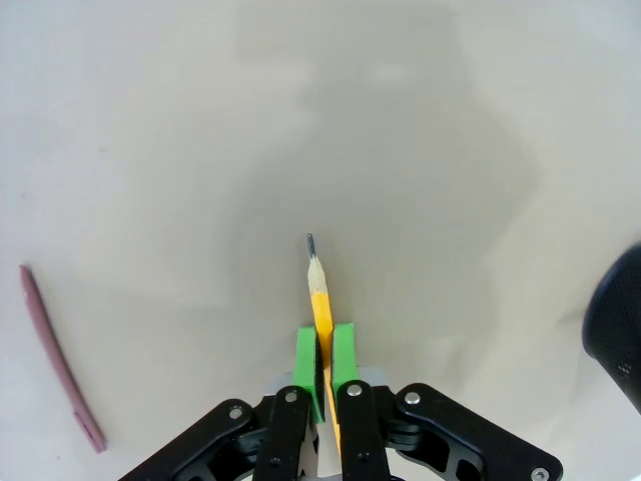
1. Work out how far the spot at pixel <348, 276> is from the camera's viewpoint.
0.15 metres.
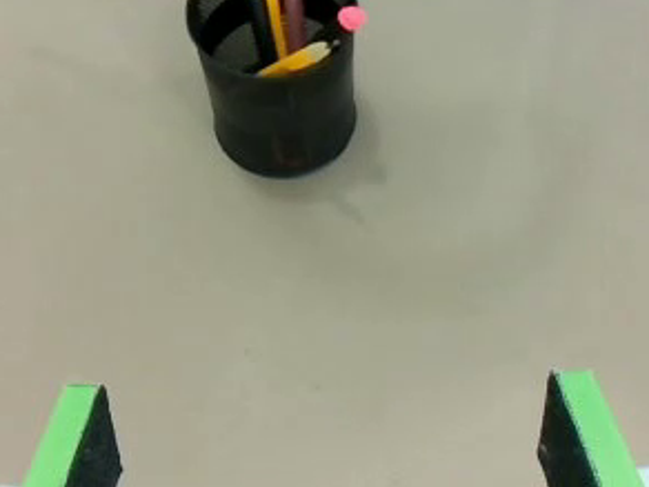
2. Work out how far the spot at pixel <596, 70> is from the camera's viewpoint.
0.47 metres.
